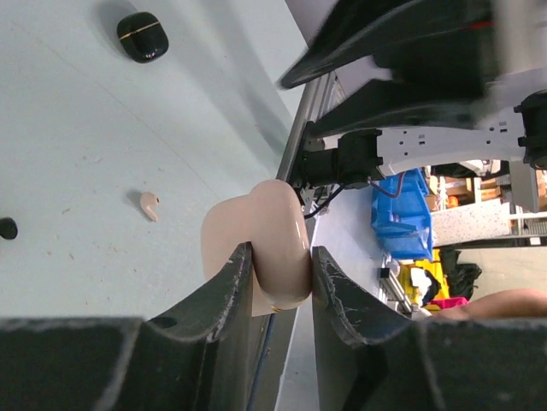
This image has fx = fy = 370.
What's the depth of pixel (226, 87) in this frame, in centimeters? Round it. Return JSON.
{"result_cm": 51}

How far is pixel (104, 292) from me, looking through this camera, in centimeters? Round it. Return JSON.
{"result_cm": 33}

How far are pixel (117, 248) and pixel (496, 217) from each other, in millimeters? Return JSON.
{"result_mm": 4216}

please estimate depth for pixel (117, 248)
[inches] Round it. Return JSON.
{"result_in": 14}

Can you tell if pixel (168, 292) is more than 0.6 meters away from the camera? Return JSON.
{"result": false}

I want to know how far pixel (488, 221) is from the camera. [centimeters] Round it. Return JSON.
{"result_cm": 379}

